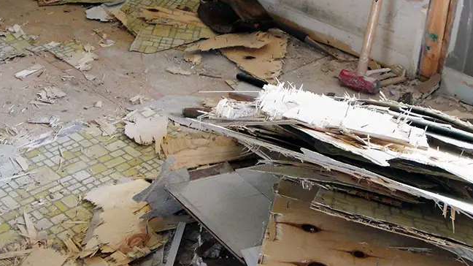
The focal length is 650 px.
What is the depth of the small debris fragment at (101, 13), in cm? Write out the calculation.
Opposite edges: (85, 16), (114, 16)
True size: about 29.8 cm
Size in pixels = 114 - 85 = 29 px
Depth = focal length * true size / size in pixels = 650 * 29.8 / 29 = 667.9 cm
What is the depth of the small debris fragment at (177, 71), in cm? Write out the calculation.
Opposite edges: (165, 69), (192, 72)
True size: about 23.9 cm
Size in pixels = sqrt((192 - 165)^2 + (72 - 69)^2) = 27 px
Depth = focal length * true size / size in pixels = 650 * 23.9 / 27 = 575.4 cm
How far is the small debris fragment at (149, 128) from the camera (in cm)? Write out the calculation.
Opposite edges: (124, 132), (167, 126)
True size: about 32.8 cm
Size in pixels = sqrt((167 - 124)^2 + (132 - 126)^2) = 43 px
Depth = focal length * true size / size in pixels = 650 * 32.8 / 43 = 495.8 cm
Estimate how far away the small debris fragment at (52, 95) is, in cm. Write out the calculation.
Opposite edges: (35, 94), (66, 94)
True size: about 24.7 cm
Size in pixels = 66 - 35 = 31 px
Depth = focal length * true size / size in pixels = 650 * 24.7 / 31 = 517.9 cm
